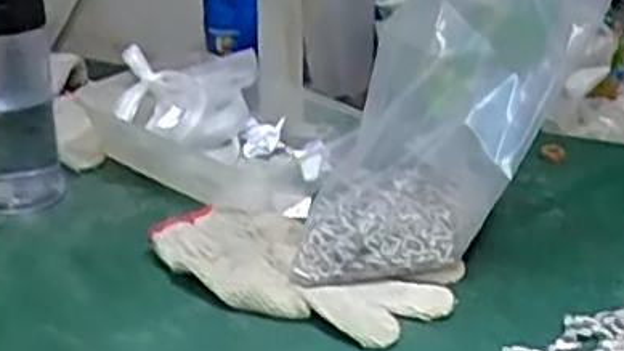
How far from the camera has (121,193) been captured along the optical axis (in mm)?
782

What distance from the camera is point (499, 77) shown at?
62.7 centimetres

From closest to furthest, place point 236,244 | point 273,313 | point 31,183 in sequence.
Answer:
point 273,313, point 236,244, point 31,183

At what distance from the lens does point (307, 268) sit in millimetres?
621

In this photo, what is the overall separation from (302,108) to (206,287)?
0.945 ft

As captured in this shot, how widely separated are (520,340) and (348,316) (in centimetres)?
10.4

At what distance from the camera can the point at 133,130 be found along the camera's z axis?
78.7 cm

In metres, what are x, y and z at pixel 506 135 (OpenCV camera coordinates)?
(0.123, -0.025, 0.596)

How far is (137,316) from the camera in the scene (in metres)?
0.610

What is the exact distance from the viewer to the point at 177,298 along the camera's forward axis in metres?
0.625

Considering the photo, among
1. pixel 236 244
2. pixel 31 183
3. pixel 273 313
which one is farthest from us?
pixel 31 183

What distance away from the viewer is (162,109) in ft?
2.777

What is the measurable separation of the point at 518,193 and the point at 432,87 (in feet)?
0.559

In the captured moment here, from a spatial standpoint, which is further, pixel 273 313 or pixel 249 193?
pixel 249 193

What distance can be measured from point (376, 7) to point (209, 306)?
4.827 ft

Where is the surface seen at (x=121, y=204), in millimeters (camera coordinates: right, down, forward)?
(-150, 22, 758)

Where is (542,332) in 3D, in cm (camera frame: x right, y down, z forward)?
(14.0, 9.5, 57.7)

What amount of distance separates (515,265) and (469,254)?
0.109 feet

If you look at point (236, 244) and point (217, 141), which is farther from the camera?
point (217, 141)

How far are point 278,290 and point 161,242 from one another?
0.106 meters

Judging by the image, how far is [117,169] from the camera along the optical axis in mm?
815

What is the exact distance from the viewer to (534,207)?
74.0cm

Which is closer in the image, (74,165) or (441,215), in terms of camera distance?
(441,215)
